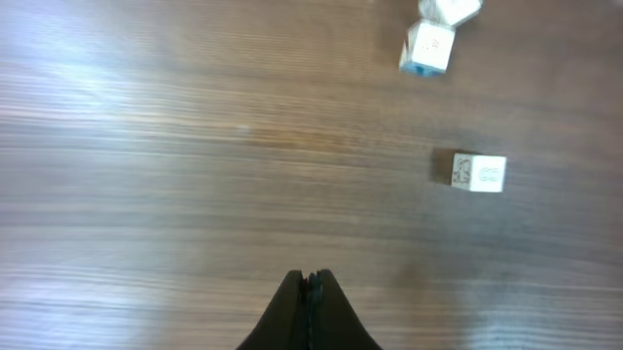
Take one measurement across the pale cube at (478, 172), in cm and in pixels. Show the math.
Real span ~ 2.9 cm
Edge pixels: (477, 190), (480, 155)
Span in pixels = sqrt((480 - 477)**2 + (190 - 155)**2) = 35 px
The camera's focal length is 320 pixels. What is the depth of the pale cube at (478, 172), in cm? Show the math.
Depth = focal length * real span / span in pixels = 320 * 2.9 / 35 = 26.5 cm
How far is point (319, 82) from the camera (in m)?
0.271
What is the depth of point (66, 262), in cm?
26.5
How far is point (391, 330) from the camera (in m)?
0.302
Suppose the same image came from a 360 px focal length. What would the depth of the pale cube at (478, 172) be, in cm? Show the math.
Depth = focal length * real span / span in pixels = 360 * 2.9 / 35 = 29.8 cm
